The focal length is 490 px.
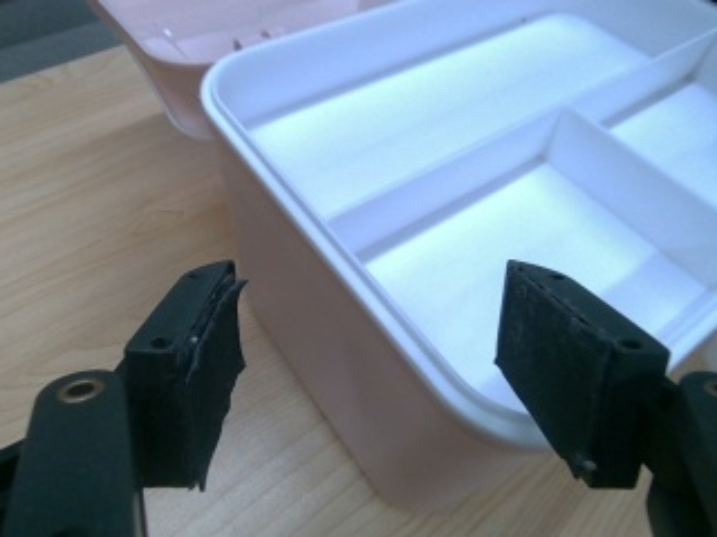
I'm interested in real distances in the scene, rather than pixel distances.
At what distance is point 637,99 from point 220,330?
0.228 metres

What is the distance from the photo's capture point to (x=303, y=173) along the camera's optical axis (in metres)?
0.199

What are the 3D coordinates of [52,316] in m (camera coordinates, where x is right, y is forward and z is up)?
(-0.159, 0.239, -0.025)

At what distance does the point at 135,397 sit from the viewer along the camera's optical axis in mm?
67

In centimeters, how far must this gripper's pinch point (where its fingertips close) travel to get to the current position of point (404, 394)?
3.1

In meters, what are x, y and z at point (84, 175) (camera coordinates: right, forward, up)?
(-0.175, 0.295, 0.059)

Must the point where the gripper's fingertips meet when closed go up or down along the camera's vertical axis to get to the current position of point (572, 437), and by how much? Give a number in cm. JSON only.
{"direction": "down", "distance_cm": 1.9}

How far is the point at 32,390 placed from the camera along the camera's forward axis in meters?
0.217

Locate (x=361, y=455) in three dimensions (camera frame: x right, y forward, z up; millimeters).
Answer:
(1, 205, -79)

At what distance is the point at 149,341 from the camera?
2.74 inches

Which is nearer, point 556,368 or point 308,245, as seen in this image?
point 556,368

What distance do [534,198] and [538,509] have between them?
0.136m

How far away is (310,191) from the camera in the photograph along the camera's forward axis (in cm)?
19.6

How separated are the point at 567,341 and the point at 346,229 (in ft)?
0.373

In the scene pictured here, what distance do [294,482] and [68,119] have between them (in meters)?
0.286

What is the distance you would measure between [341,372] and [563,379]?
0.107 metres

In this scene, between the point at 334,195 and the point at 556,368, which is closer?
the point at 556,368

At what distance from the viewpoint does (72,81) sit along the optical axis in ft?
1.132

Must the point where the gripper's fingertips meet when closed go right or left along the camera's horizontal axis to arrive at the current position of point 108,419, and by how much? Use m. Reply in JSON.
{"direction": "left", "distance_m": 0.032}

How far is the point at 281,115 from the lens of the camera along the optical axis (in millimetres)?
214

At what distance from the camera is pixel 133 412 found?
6.5 centimetres

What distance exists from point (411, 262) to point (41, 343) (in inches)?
7.36

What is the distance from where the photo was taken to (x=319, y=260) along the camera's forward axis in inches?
5.26

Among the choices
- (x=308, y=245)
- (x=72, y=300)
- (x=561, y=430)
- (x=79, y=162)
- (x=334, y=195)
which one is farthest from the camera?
(x=79, y=162)

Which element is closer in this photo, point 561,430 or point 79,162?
point 561,430

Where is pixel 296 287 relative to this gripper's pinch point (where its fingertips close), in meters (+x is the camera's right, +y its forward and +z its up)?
(-0.023, 0.062, 0.001)

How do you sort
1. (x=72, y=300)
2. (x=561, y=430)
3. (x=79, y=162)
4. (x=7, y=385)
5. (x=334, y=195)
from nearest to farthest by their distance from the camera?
1. (x=561, y=430)
2. (x=334, y=195)
3. (x=7, y=385)
4. (x=72, y=300)
5. (x=79, y=162)
